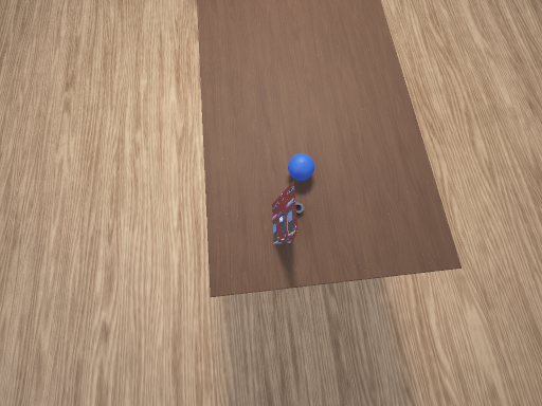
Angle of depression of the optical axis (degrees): 73 deg
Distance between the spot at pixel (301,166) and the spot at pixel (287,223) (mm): 159 millimeters
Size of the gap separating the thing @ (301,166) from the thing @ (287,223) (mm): 56 millimeters
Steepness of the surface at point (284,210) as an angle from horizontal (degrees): 74 deg
